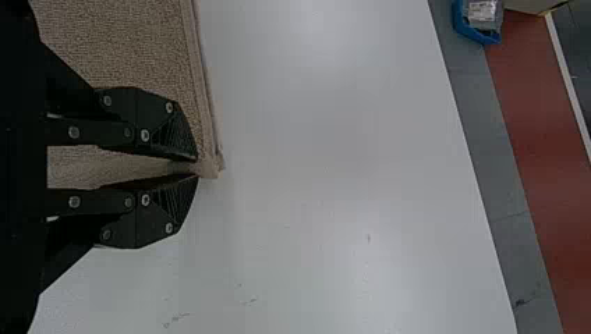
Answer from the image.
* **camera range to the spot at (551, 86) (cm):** 214.4
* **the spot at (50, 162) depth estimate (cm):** 18.0
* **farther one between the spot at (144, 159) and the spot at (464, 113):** spot at (464, 113)
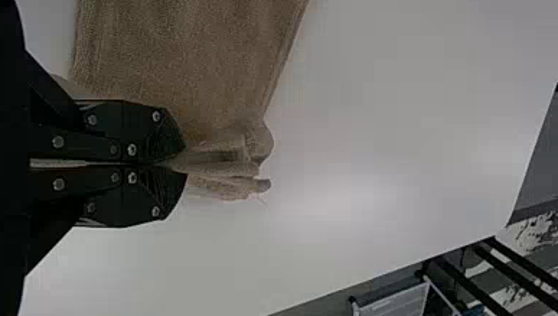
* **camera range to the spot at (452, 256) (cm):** 207.8
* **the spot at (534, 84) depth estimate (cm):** 47.0
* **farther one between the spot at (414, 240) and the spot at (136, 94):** spot at (414, 240)
